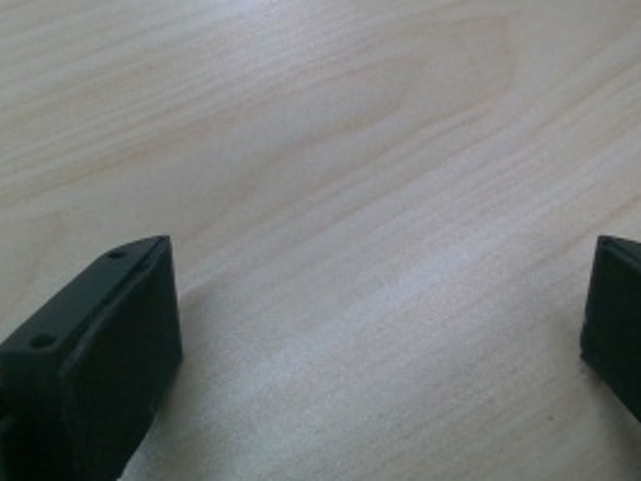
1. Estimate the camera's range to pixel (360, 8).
I'd say 152 millimeters.
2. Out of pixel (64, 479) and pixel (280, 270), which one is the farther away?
Pixel (280, 270), I'd say.
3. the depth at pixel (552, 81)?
The depth is 137 millimeters.
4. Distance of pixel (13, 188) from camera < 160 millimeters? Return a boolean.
True
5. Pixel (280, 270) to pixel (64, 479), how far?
approx 59 millimeters
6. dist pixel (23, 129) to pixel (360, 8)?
That's roughly 97 millimeters.
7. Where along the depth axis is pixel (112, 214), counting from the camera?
Depth: 121 millimeters.
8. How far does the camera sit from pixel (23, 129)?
132 millimeters or so.
